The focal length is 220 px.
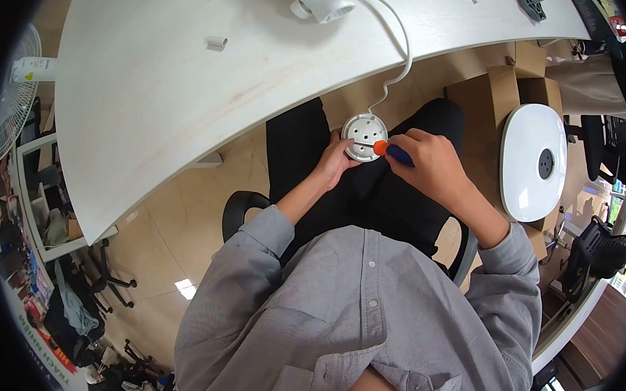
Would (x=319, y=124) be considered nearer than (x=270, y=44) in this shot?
No

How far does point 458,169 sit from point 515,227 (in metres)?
0.164

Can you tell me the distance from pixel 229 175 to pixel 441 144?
922 millimetres

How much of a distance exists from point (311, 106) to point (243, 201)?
10.24 inches

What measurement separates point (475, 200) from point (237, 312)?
14.21 inches

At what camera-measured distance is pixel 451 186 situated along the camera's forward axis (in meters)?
0.257

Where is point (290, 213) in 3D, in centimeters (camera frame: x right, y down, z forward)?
(-4.3, 3.5, 42.5)

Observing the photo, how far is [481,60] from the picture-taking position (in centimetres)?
74.1

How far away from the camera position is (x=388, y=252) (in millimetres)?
363

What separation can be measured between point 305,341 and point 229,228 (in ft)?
0.979

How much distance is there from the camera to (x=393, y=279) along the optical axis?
316 mm

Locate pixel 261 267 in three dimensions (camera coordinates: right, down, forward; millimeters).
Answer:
(-88, 123, 360)

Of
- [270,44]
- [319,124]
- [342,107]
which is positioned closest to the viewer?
[270,44]

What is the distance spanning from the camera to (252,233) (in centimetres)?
39.1

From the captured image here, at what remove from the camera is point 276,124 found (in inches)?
18.67

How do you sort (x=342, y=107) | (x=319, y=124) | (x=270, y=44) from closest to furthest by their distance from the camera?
(x=270, y=44) < (x=319, y=124) < (x=342, y=107)

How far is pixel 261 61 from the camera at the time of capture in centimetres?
18.8

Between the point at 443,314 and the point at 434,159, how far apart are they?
207 mm

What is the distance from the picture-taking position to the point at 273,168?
0.506 metres

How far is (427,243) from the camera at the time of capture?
49.7 cm

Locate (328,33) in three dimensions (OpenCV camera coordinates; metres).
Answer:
(0.013, -0.162, 0.179)
